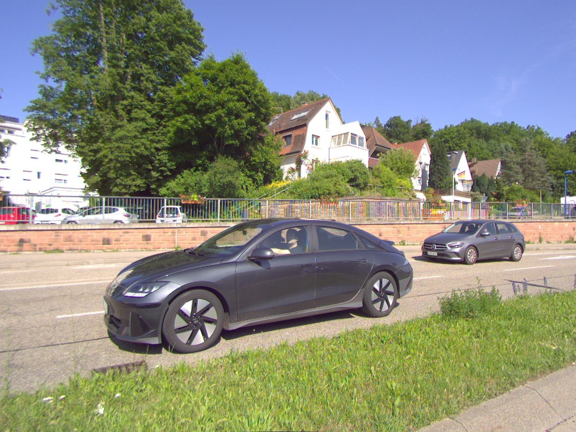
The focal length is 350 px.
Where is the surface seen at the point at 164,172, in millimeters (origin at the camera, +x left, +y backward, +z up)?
(10703, -30670, 3656)

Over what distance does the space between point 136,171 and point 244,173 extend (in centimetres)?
859

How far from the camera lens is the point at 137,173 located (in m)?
26.8

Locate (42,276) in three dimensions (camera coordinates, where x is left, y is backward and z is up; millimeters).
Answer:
(5739, -8250, -1362)

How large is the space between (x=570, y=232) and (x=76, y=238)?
101ft

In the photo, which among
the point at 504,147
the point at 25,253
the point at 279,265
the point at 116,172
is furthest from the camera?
the point at 504,147

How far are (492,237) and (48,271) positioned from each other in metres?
14.4

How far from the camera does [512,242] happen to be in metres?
13.7

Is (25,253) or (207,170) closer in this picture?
(25,253)

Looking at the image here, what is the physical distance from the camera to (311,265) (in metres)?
4.70

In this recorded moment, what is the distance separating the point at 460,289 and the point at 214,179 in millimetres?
21508

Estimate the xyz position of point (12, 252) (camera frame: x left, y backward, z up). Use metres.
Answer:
(9.35, -11.93, -1.17)

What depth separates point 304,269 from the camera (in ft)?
15.0

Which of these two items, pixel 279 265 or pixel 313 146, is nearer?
pixel 279 265

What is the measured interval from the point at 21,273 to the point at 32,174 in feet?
156

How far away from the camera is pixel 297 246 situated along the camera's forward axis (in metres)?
5.02

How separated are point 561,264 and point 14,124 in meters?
60.2

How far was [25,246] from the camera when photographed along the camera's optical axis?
1233cm

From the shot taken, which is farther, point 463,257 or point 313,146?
point 313,146

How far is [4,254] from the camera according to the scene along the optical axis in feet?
36.4

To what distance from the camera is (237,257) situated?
433cm

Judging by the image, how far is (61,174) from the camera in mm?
49326

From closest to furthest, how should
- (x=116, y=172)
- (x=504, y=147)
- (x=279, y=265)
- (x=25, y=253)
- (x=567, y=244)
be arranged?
(x=279, y=265)
(x=25, y=253)
(x=567, y=244)
(x=116, y=172)
(x=504, y=147)
